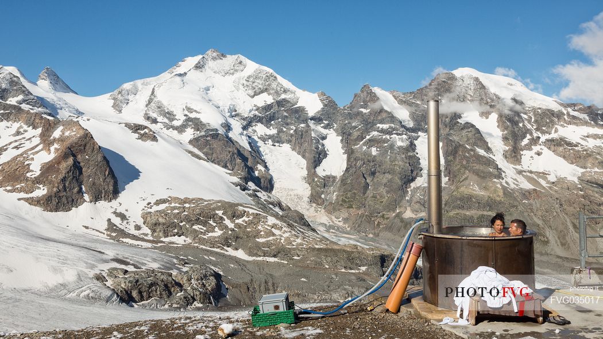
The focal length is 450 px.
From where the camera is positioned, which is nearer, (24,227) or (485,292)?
(485,292)

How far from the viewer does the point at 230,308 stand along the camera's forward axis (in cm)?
5362

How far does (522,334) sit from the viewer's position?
1062 cm

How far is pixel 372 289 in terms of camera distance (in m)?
14.9

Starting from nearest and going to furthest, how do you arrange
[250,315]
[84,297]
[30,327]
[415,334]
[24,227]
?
[415,334], [250,315], [30,327], [84,297], [24,227]

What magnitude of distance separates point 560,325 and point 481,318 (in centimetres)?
186

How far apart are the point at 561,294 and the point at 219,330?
10.5 metres

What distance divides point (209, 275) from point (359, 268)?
91.4 ft

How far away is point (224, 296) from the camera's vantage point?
199ft

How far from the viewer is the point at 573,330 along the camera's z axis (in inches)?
429

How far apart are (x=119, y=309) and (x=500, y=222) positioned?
3936 cm

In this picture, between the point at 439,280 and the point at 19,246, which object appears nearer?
the point at 439,280

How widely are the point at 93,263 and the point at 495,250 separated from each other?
181 feet

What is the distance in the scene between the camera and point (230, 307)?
54.2m

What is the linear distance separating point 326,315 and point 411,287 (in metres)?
4.11

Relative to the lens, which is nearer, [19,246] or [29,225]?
[19,246]

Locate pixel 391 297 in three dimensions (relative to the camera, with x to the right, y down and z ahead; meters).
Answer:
(2.70, 3.83, 13.47)

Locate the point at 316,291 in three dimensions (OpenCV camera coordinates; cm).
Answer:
(205, 1712, 6341)

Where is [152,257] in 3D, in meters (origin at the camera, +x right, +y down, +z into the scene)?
(-21.99, 12.93, 66.69)

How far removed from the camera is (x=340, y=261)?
7850cm

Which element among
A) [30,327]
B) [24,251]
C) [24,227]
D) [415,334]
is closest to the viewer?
[415,334]

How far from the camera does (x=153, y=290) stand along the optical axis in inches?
2080

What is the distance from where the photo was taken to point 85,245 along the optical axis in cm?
6919
